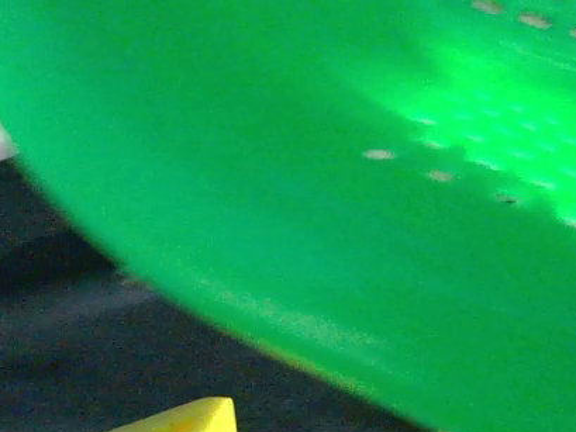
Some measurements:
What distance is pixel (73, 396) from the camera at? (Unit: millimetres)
227 millimetres

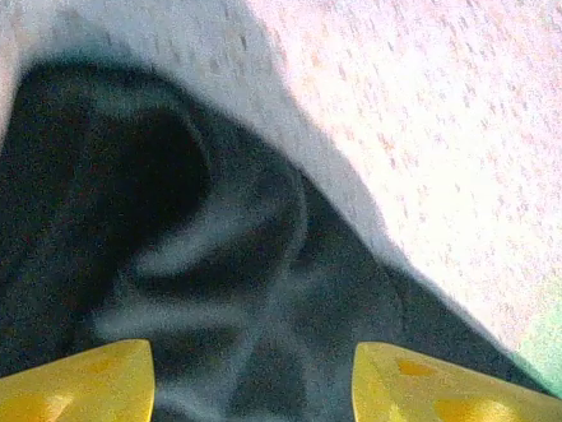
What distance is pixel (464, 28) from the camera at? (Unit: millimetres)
195 millimetres

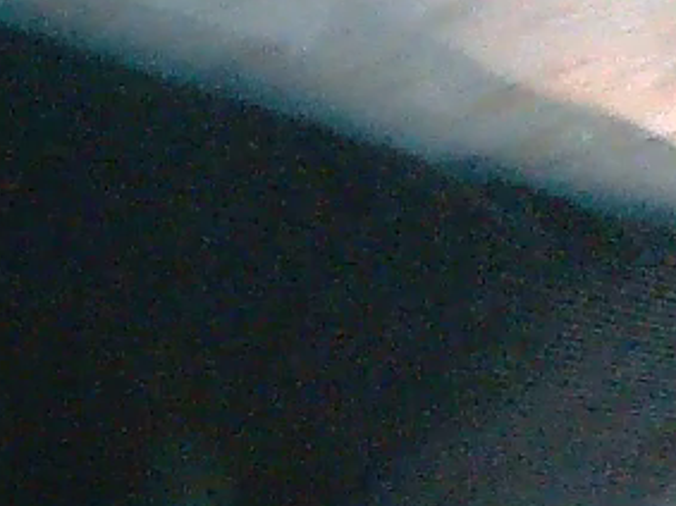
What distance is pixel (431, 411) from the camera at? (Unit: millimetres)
93 millimetres

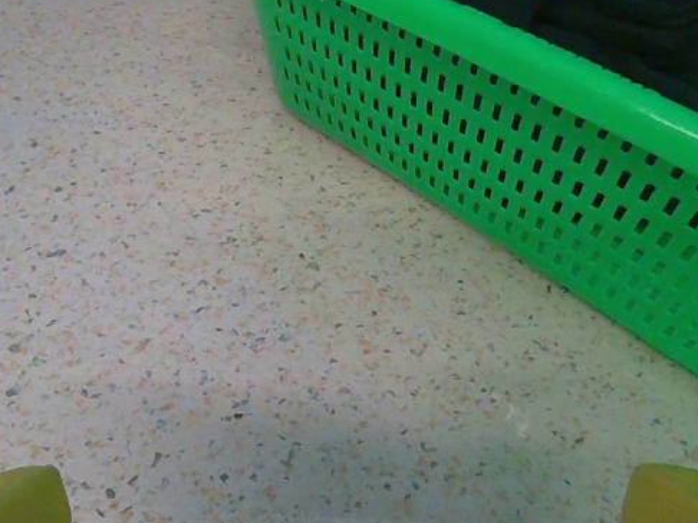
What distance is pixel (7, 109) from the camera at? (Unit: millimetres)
275 millimetres

